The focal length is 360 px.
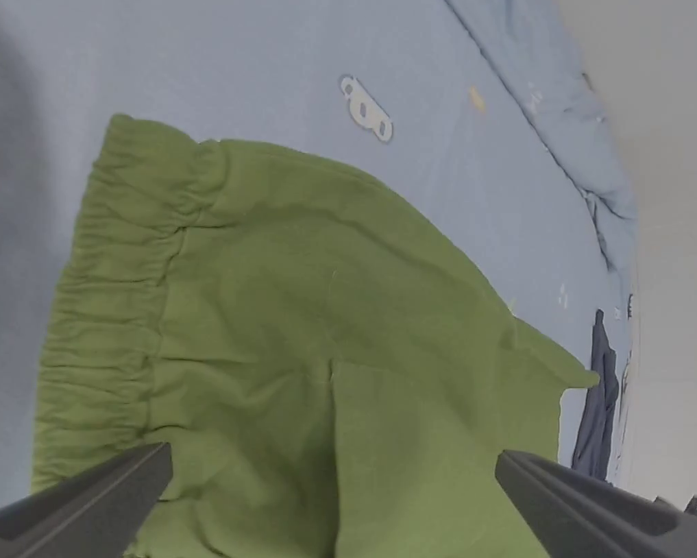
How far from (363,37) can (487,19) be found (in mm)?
281

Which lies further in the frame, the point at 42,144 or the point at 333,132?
the point at 333,132

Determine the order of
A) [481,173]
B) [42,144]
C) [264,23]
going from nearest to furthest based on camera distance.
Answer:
1. [42,144]
2. [264,23]
3. [481,173]

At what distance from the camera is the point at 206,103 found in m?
0.15

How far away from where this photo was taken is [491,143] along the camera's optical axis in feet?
1.16

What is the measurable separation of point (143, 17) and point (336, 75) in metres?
0.12

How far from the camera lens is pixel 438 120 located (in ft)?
0.93

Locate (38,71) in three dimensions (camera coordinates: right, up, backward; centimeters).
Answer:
(-12.2, 8.3, -9.7)

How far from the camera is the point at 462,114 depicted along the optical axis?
319 mm

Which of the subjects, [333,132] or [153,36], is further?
[333,132]

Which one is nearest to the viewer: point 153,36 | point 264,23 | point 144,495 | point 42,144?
point 144,495

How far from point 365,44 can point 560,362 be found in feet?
1.09

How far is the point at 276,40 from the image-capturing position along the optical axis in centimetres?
17.9

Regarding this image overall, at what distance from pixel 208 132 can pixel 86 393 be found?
11.9cm

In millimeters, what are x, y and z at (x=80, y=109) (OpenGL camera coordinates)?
(-105, 68, -110)

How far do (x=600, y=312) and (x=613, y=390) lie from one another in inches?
6.80

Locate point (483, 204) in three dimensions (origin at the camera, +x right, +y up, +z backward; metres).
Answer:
(0.127, 0.070, -0.320)

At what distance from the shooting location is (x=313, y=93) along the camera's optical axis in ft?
0.63

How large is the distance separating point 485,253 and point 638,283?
1.09m

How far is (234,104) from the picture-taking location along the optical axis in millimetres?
158

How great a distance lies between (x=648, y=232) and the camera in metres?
1.05

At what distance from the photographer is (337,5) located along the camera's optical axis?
0.716ft

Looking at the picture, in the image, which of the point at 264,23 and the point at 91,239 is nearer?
the point at 91,239
